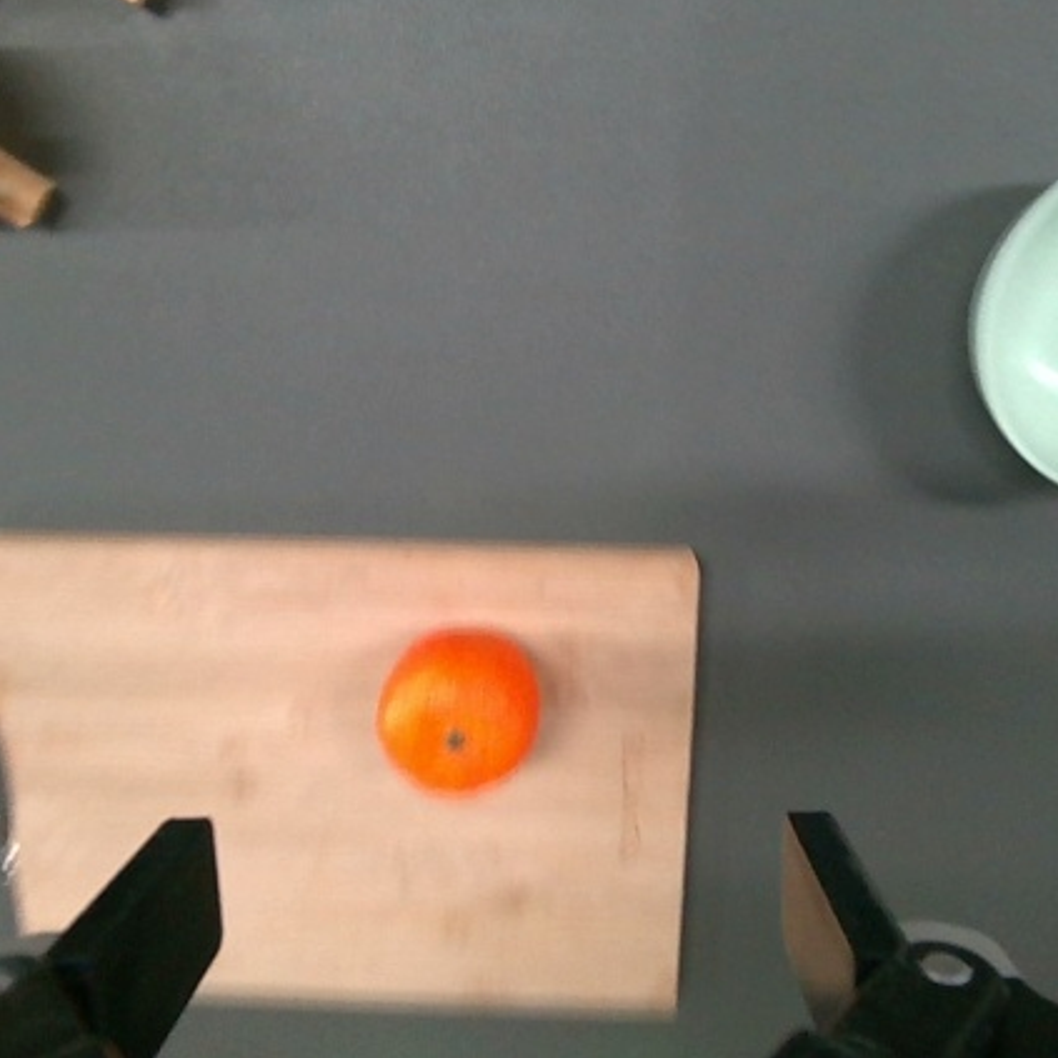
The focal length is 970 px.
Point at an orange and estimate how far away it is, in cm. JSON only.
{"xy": [461, 699], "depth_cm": 39.2}
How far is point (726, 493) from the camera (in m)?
0.432
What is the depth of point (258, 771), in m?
0.459
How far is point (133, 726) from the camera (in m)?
0.454
